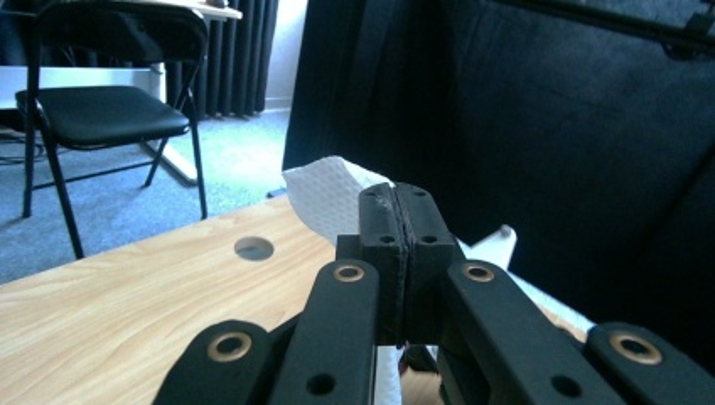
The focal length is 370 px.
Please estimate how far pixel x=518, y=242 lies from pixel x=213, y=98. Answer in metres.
1.877 m.
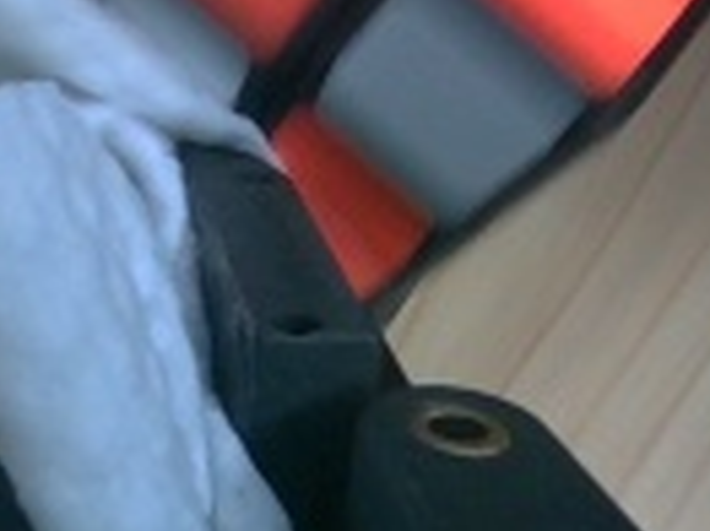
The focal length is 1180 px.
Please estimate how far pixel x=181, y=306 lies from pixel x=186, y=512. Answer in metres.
0.019 m.
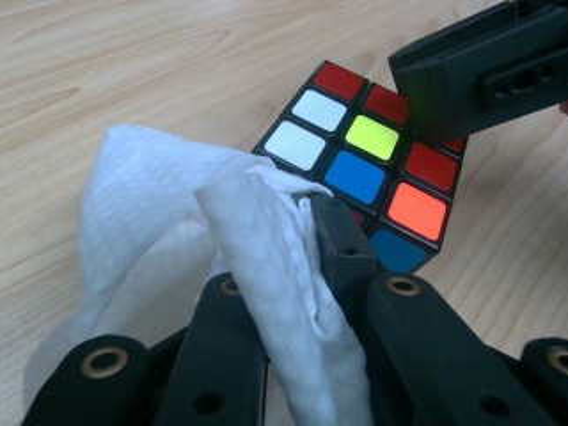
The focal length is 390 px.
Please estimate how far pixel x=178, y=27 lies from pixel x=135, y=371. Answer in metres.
0.216 m.
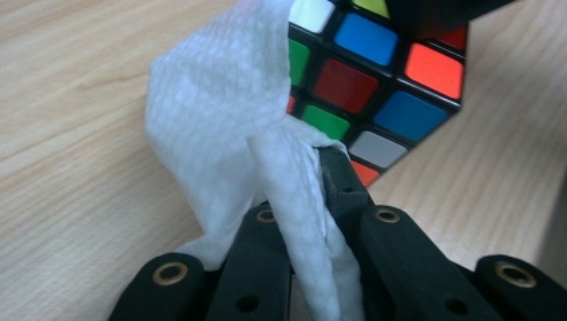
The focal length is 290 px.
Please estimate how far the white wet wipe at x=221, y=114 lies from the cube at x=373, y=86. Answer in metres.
0.042 m.
